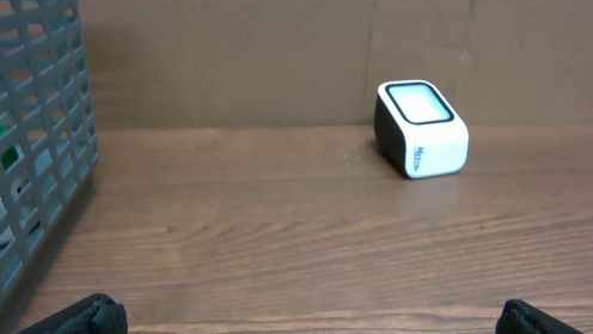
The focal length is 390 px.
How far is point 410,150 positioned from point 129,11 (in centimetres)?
42.1

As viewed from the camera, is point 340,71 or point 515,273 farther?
point 340,71

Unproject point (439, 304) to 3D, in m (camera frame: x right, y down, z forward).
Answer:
(0.116, 0.112, 0.308)

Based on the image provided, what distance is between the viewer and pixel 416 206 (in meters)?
0.430

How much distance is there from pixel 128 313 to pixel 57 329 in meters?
0.253

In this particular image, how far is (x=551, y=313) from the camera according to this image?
299 millimetres

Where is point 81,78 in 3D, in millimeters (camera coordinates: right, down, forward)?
(-213, -88, 393)

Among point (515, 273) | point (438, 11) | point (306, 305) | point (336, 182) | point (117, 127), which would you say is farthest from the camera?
point (117, 127)

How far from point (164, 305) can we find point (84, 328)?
0.244 metres

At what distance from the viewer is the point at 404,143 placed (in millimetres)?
464

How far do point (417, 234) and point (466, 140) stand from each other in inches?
6.37

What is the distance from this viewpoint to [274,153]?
0.542 meters

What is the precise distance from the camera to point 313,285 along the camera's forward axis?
0.326 m

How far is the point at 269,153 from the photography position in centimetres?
54.2

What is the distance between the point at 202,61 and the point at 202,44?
0.94 inches

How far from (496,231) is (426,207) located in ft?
0.245

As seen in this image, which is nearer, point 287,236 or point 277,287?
point 277,287

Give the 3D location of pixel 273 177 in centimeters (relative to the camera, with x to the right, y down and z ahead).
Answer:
(-2.8, 1.4, 48.2)

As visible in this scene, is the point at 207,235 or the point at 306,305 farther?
the point at 207,235

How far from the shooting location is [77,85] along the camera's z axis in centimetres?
37.7

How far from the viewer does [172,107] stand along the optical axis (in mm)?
609

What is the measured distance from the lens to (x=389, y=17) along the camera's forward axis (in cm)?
56.2

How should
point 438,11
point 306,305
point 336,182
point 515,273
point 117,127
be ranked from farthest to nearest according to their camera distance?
point 117,127 > point 438,11 > point 336,182 > point 515,273 > point 306,305
